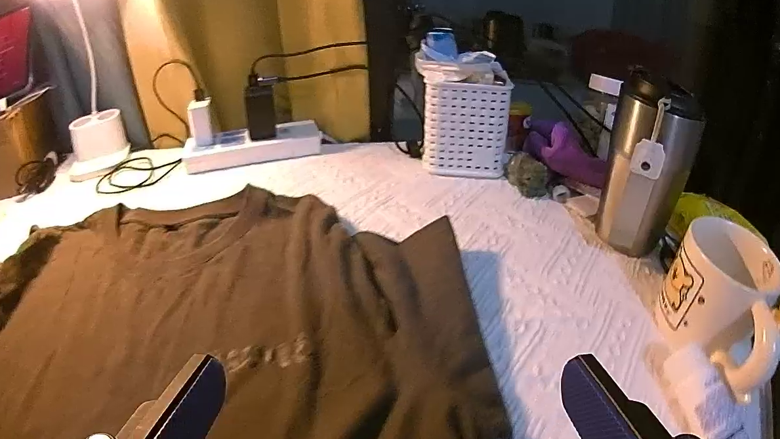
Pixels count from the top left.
Depth of the white basket from the viewer? No need to be exact.
around 18in
What's the grasp width for the white basket? No need to be exact.
around 4in
